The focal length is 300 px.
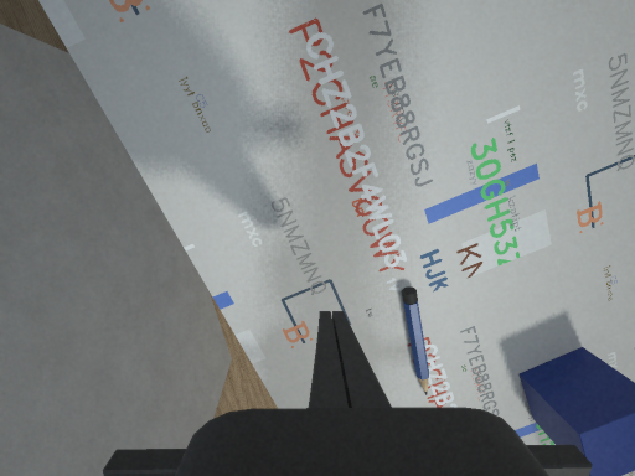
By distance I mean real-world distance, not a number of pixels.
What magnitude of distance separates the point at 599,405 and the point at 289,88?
0.279 metres

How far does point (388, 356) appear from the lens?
22.1 cm

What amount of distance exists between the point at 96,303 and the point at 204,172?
401 mm

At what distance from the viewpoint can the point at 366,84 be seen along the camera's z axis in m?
0.167

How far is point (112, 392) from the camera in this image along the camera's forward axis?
0.439m

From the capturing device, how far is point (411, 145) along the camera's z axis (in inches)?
7.04

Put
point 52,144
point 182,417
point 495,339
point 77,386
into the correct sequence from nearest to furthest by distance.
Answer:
point 495,339 → point 77,386 → point 52,144 → point 182,417

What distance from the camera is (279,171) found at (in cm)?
17.8

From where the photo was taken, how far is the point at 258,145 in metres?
0.173

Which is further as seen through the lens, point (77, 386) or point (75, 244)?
point (75, 244)

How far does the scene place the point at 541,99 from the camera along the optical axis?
17.6cm

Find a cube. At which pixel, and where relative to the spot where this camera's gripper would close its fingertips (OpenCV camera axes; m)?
[586, 409], offset (0.170, 0.072, 0.051)

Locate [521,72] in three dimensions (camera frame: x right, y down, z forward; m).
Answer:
(0.118, -0.096, 0.171)

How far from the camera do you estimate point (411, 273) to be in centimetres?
20.3

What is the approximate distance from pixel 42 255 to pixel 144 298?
8.38 inches

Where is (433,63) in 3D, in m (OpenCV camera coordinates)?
(0.066, -0.098, 0.167)

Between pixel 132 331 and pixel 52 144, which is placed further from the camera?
pixel 132 331

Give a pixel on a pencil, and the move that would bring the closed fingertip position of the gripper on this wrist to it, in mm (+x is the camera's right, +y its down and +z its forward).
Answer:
(416, 335), offset (62, 28, 64)

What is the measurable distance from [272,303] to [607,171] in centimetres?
23.7
